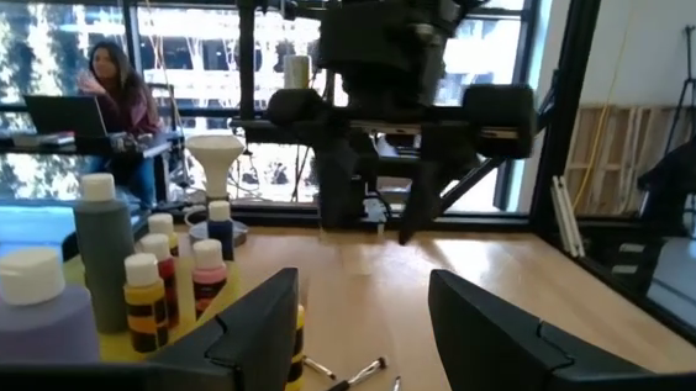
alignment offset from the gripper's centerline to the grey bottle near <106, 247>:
left 22.4 cm and down 10.5 cm
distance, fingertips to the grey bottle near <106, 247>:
35.6 cm
